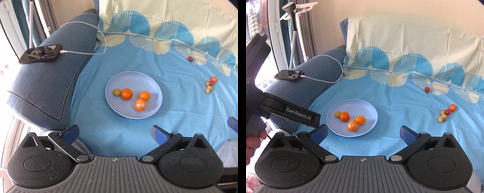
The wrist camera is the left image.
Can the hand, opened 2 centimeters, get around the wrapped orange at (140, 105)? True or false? false
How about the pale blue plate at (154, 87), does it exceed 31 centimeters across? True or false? false
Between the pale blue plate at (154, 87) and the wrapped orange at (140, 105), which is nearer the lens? the wrapped orange
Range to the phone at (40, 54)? approx. 27.2 centimeters
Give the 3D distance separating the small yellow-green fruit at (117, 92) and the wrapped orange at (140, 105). approx. 9.0 centimeters
